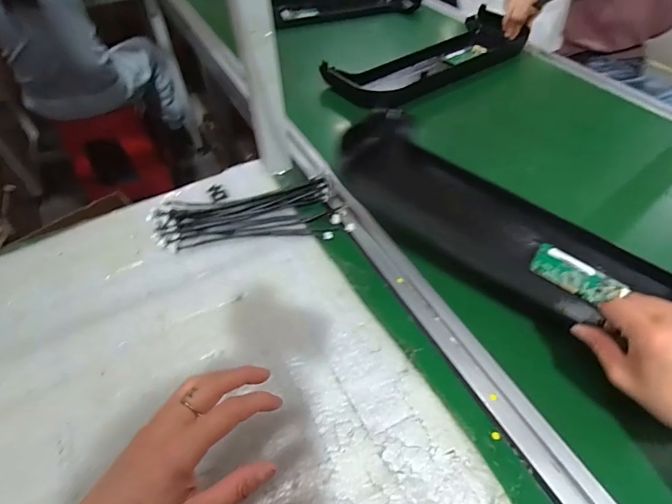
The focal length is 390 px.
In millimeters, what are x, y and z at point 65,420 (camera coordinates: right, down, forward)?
(-266, 166, 375)

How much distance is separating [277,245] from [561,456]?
1.262ft

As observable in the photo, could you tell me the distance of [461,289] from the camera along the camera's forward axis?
1.529ft

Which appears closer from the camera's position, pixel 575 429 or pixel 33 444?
pixel 33 444

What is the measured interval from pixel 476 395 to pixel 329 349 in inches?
6.17

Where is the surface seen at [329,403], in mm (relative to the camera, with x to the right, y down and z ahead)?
(-6, 151, 384)

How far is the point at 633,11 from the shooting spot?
3.465 ft

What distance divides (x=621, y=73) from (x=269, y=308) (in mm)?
1273

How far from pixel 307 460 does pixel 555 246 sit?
36.0 centimetres

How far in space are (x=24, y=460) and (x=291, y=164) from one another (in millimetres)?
497

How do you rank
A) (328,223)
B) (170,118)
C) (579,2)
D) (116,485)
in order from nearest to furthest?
(116,485) → (328,223) → (579,2) → (170,118)

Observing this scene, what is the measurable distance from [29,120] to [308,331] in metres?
2.588

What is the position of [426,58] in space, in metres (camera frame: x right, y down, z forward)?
(0.212, -0.453, 0.915)

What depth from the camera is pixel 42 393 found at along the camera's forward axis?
394 mm

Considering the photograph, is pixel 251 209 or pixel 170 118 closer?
pixel 251 209

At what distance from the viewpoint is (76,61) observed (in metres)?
1.291

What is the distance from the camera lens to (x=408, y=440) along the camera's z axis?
360 mm

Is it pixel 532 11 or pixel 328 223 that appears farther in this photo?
pixel 532 11

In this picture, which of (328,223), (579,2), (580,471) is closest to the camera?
(580,471)

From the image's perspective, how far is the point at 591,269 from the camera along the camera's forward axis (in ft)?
1.418

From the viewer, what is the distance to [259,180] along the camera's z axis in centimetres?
62.1

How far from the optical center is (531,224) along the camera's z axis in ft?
1.493

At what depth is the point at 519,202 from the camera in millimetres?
465
